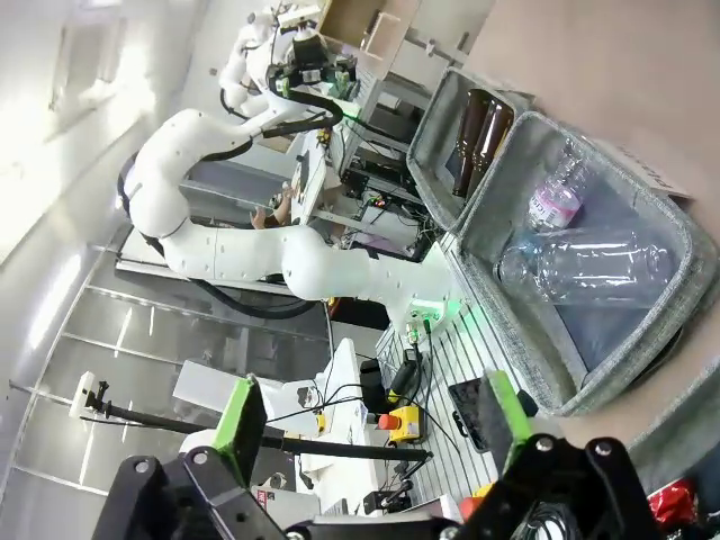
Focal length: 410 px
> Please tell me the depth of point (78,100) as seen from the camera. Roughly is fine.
2.1 metres
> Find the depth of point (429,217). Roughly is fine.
2.3 metres
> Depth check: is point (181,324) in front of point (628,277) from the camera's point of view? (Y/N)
N
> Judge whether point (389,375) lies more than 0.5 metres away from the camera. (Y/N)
Y
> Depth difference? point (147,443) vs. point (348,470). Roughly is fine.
1.5 metres
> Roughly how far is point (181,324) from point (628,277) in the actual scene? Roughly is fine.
3.5 metres
